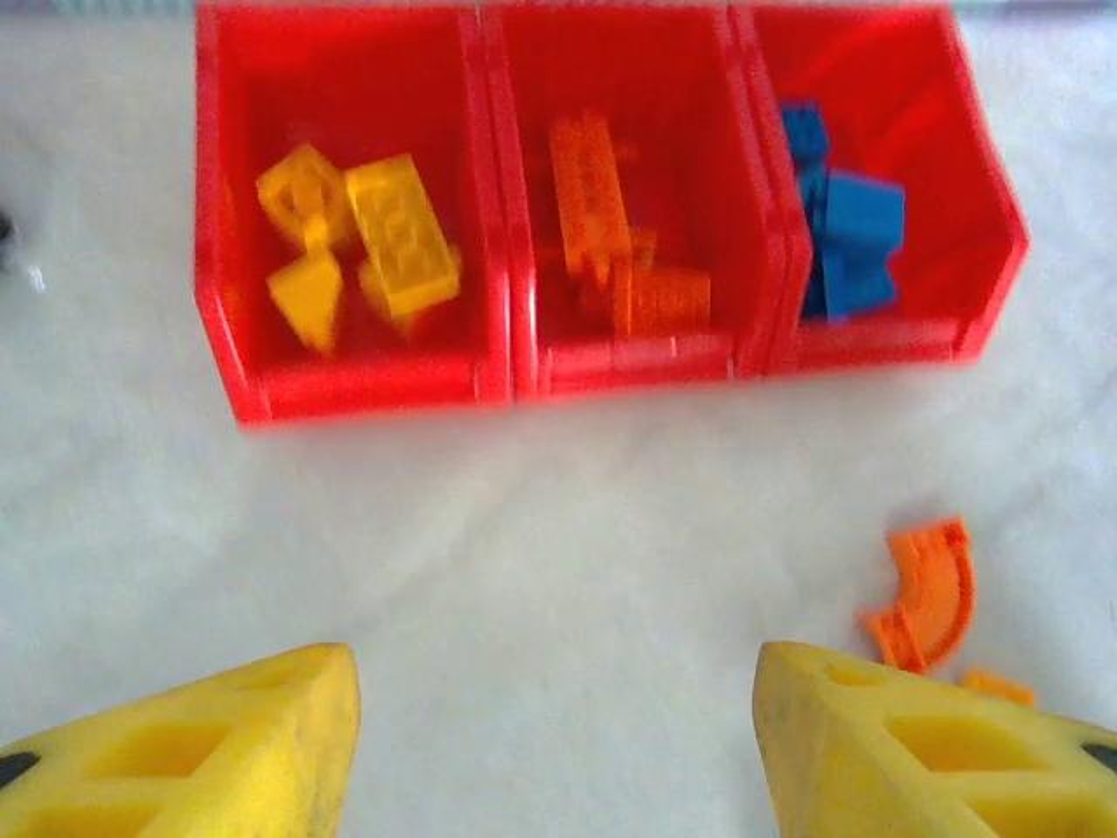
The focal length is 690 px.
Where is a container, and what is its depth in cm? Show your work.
Position in the image: (367, 388)
Opposite edges: (195, 214), (1017, 209)
Apparent size = √((1017 - 195)² + (214 - 209)²) = 822 px
Physical size ≈ 36.3 cm
Distance from the camera = focal length × physical size / apparent size = 690 × 36.3 / 822 = 30.5 cm
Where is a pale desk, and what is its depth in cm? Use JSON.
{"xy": [576, 559], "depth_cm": 32.9}
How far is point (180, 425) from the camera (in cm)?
32.0
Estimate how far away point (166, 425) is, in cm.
32.0
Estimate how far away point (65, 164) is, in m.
0.346
